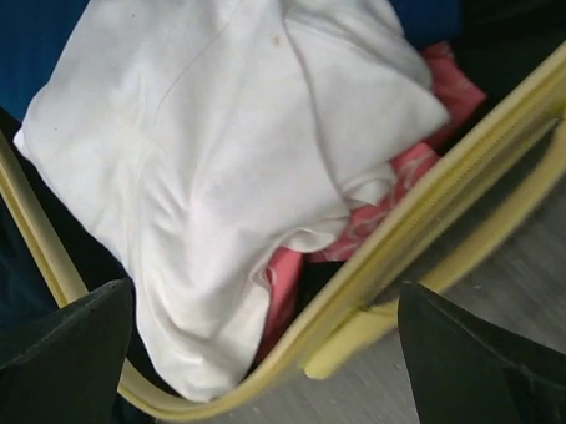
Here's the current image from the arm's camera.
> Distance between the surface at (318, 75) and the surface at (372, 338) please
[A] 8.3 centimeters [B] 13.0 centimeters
B
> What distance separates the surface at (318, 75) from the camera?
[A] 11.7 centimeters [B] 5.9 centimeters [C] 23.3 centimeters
C
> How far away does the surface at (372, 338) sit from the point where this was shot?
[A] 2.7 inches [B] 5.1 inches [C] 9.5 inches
C
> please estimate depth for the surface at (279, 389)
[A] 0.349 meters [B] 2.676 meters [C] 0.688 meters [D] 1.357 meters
A
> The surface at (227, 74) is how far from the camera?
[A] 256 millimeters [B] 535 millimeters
A
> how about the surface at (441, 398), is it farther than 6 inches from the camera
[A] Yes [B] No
B
